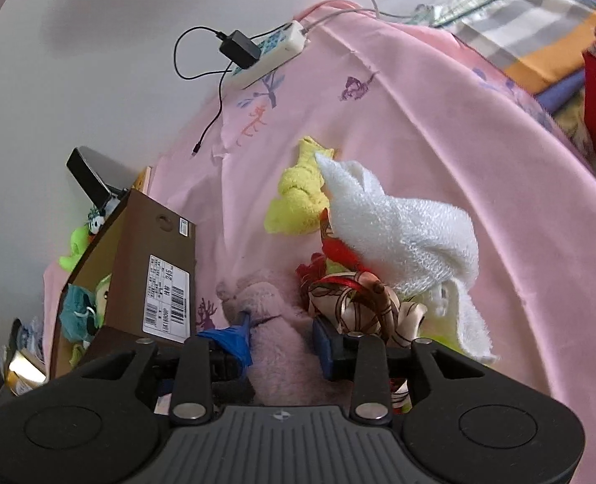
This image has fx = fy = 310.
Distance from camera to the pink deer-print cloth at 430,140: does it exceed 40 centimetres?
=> No.
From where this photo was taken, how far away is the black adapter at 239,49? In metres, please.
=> About 0.452 metres from the camera.
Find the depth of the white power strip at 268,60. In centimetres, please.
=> Roughly 47.5 centimetres.
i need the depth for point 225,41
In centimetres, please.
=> 44.3 centimetres or so.
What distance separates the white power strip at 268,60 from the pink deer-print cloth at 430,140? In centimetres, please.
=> roughly 37.2 centimetres
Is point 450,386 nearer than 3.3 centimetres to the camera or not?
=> No.
